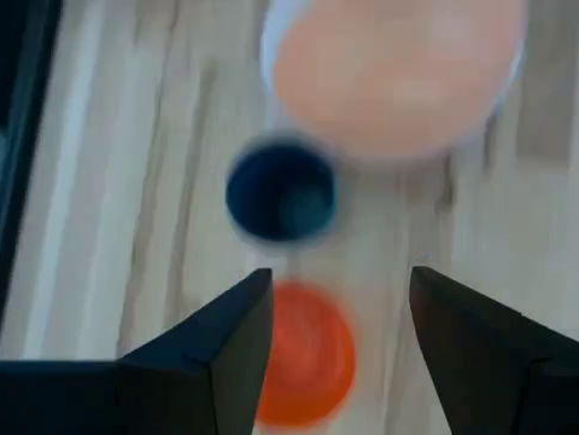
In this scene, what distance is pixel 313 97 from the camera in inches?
11.52

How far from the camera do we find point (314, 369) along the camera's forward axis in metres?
0.346

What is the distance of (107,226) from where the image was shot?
0.408 metres

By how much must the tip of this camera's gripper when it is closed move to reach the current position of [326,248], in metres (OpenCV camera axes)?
(0.021, 0.008, 0.249)

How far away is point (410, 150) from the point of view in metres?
0.264

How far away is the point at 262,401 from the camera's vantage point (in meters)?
0.334

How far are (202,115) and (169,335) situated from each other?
1.186ft

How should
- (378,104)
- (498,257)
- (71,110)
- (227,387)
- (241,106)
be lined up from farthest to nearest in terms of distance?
(71,110) > (241,106) > (498,257) > (378,104) > (227,387)

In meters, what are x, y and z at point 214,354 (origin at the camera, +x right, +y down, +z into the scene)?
(-0.012, 0.021, 0.060)

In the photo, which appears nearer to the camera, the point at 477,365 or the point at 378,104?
the point at 477,365

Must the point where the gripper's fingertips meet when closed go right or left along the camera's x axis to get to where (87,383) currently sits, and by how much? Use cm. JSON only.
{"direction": "left", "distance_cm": 3.1}

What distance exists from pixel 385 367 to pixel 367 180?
6.55 inches

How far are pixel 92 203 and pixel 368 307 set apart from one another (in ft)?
0.989

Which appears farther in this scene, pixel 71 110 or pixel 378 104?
pixel 71 110

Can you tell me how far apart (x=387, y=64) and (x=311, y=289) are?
203 millimetres

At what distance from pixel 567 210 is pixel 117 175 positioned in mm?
425

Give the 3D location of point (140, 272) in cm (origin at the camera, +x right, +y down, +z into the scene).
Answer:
(-15.0, 5.5, 39.5)

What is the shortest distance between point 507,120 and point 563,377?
346 millimetres

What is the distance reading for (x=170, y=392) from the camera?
0.044 meters

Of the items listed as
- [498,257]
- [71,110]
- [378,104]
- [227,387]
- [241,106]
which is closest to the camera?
[227,387]

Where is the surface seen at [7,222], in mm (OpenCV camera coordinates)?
(-304, 6, 426)

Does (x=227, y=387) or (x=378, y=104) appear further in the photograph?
(x=378, y=104)

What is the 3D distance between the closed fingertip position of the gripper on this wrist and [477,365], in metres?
0.046

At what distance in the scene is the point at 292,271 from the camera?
362 mm

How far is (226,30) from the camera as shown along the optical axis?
405 mm

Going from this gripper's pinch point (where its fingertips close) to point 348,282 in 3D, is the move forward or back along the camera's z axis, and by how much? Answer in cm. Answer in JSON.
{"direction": "forward", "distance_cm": 24.2}

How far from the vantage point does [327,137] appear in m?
0.272
